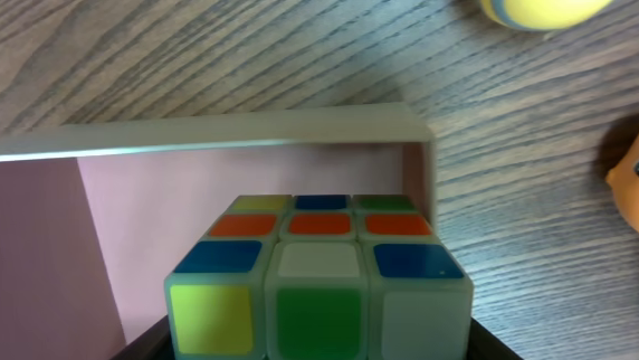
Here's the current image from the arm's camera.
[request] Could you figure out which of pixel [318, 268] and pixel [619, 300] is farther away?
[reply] pixel [619, 300]
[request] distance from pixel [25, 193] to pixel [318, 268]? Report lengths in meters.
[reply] roughly 0.180 m
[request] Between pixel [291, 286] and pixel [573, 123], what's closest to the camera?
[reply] pixel [291, 286]
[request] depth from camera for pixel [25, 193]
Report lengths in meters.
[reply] roughly 0.174 m
